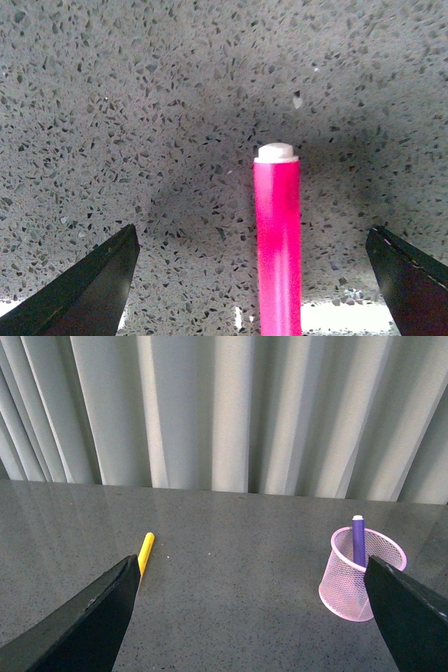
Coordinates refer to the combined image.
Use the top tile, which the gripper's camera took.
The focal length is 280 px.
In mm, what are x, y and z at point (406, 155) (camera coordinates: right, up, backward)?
(65, 6, -98)

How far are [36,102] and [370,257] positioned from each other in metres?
0.136

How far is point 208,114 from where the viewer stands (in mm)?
101

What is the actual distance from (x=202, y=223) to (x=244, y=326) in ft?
0.146

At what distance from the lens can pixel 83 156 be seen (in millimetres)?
106

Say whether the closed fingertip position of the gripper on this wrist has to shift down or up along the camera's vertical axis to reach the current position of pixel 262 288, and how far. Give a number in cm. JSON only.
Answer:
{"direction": "down", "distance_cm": 1.9}

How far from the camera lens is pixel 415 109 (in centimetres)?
9.7

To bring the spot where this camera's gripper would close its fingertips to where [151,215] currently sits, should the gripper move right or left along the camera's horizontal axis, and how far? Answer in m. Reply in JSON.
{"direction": "left", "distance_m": 0.036}

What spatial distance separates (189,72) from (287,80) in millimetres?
35

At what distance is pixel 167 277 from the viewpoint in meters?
0.109

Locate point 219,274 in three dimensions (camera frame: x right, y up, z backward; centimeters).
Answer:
(-0.2, -4.0, -10.7)

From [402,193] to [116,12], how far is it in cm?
12.2

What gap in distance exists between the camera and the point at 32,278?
11.2cm

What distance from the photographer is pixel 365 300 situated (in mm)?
105

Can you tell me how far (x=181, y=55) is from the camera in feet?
0.326

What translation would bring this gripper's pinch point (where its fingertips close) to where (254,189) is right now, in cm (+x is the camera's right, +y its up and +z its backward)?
(0.3, 1.6, -0.2)

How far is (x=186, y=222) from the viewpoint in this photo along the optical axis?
0.347 feet

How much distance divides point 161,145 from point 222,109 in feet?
0.085

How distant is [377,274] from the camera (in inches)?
3.70

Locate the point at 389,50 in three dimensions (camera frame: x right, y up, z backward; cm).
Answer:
(5.7, 4.2, -9.5)

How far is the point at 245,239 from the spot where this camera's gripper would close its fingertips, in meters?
0.006

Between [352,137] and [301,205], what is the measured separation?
0.030 m
